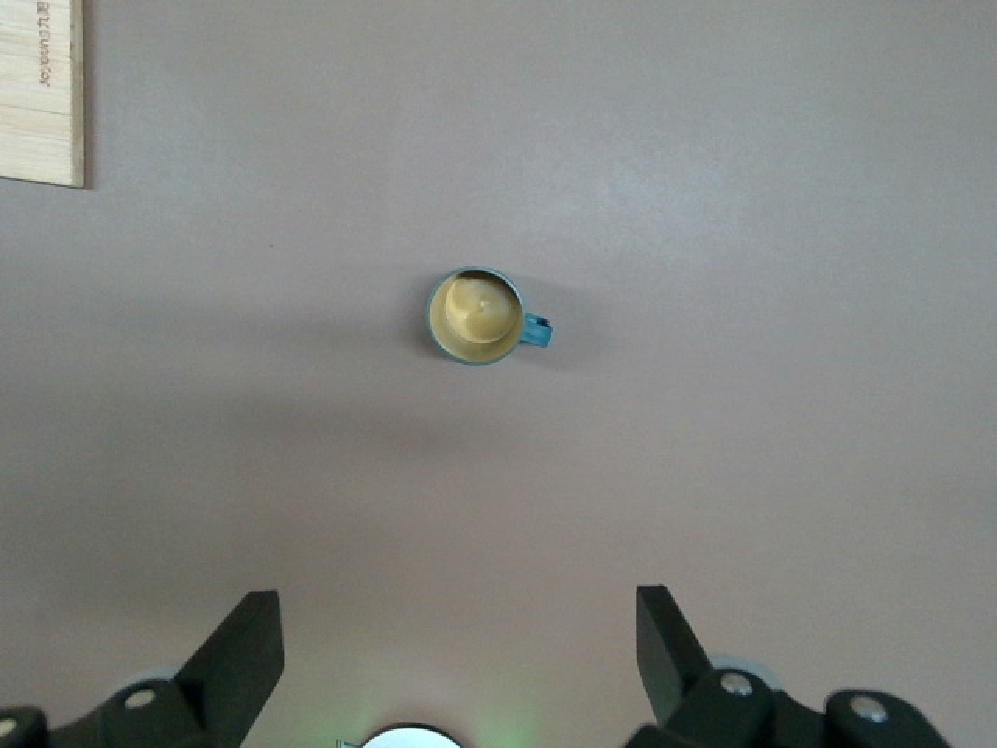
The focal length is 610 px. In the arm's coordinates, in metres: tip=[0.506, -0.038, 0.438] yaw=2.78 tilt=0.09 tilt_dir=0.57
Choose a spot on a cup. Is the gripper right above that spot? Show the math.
Cup: pixel (479, 320)
Going straight down, the gripper lands at: (511, 352)
Offset right in the image: about -0.032 m
Offset up in the image: about 0.033 m
Image right, in the arm's axes = (cos(yaw), sin(yaw)) = (cos(2.78), sin(2.78)) = (-0.935, 0.354)
Image up, in the arm's axes = (-sin(yaw), cos(yaw)) = (-0.354, -0.935)
Move = offset right * image right + offset up * image up = -0.032 * (-0.935, 0.354) + 0.033 * (-0.354, -0.935) = (0.018, -0.042) m
Target = tip + move = (0.506, -0.038) + (0.018, -0.042) = (0.524, -0.080) m
Length of the move = sqrt(0.018^2 + (-0.042)^2) = 0.046 m
Lined up (within 0.02 m)? 0.046 >= 0.02, so no
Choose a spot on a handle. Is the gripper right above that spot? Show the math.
Handle: pixel (538, 331)
Going straight down, the gripper lands at: (511, 352)
Offset right in the image: about 0.026 m
Offset up in the image: about 0.026 m
Image right, in the arm's axes = (cos(yaw), sin(yaw)) = (cos(2.78), sin(2.78)) = (-0.935, 0.354)
Image up, in the arm's axes = (-sin(yaw), cos(yaw)) = (-0.354, -0.935)
Move = offset right * image right + offset up * image up = 0.026 * (-0.935, 0.354) + 0.026 * (-0.354, -0.935) = (-0.034, -0.015) m
Target = tip + move = (0.506, -0.038) + (-0.034, -0.015) = (0.472, -0.053) m
Length of the move = sqrt((-0.034)^2 + (-0.015)^2) = 0.037 m
Lined up (within 0.02 m)? 0.037 >= 0.02, so no
